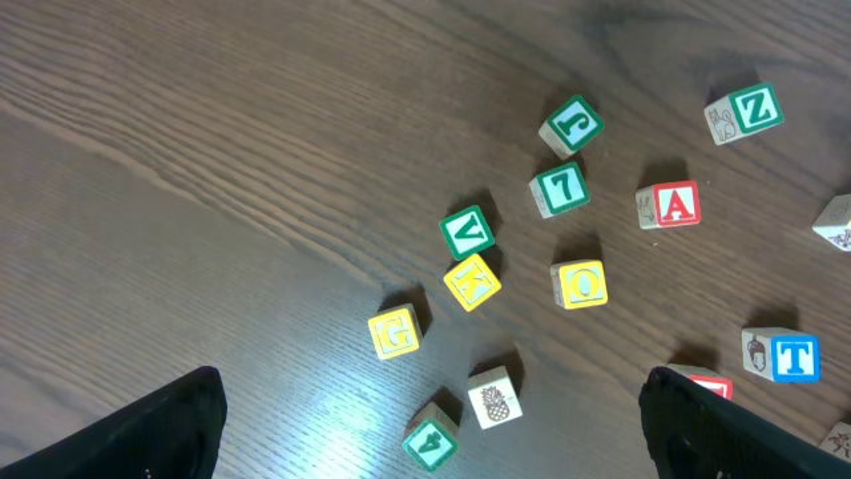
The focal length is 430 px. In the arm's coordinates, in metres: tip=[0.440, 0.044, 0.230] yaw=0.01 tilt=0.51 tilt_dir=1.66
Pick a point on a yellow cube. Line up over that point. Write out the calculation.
Yellow cube: pixel (474, 285)
Going straight down, the gripper lands at: (439, 299)
Gap right in the image ≈ 0.024 m
Gap up in the image ≈ 0.013 m
Image right, in the arm's axes = (cos(yaw), sin(yaw)) = (cos(0.01), sin(0.01)) = (1.000, 0.010)
Image up, in the arm's axes = (-sin(yaw), cos(yaw)) = (-0.010, 1.000)
Move = gap right × image right + gap up × image up = 0.024 × (1.000, 0.010) + 0.013 × (-0.010, 1.000) = (0.024, 0.013) m
Goal = tip + move = (0.440, 0.044) + (0.024, 0.013) = (0.464, 0.057) m
Length of the move = √(0.024² + 0.013²) = 0.027 m
Lined up before moving (within 0.02 m)? 0.027 ≥ 0.02, so no
